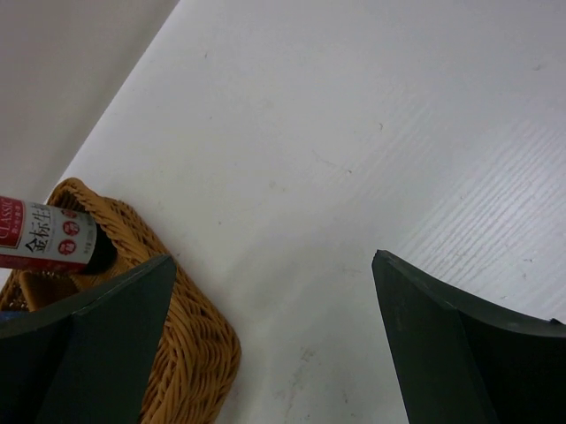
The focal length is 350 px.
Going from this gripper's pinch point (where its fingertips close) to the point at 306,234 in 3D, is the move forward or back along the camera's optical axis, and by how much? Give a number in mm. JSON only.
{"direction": "forward", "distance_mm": 100}

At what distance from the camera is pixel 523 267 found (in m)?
0.17

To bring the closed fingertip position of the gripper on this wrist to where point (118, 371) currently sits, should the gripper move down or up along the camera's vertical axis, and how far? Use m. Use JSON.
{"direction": "down", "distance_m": 0.026}

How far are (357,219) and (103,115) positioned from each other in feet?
1.45

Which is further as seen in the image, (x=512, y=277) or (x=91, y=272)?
(x=91, y=272)

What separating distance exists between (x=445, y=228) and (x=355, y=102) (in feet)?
0.38

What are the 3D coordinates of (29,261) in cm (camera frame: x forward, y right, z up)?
(31.0, -23.0, -4.2)

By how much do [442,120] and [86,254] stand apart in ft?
1.11

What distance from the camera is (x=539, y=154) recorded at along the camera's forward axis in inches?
7.13

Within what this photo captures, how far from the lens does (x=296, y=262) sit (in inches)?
9.75

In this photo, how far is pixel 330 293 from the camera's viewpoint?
8.92 inches

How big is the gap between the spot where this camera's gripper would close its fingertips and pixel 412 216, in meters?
0.10

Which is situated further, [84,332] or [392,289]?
[392,289]

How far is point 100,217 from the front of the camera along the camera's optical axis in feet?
1.01

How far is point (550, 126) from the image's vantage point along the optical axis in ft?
0.60

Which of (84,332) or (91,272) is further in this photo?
(91,272)

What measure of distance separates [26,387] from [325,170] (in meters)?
0.21

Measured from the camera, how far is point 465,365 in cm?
7.2

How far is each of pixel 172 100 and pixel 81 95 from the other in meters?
0.20

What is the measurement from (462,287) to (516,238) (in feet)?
0.12

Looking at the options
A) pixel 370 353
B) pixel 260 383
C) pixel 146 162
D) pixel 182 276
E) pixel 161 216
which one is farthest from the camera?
pixel 146 162

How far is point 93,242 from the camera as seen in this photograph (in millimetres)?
349

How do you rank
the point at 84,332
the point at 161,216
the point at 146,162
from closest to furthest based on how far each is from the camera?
the point at 84,332 → the point at 161,216 → the point at 146,162

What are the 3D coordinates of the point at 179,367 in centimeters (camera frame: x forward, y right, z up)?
(20.0, -6.1, -8.9)

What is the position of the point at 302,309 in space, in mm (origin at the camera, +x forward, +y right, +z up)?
(235, 12, -64)

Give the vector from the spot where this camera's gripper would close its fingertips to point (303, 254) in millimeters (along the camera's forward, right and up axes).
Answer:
(97, 19, -9)

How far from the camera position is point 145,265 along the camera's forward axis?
126 millimetres
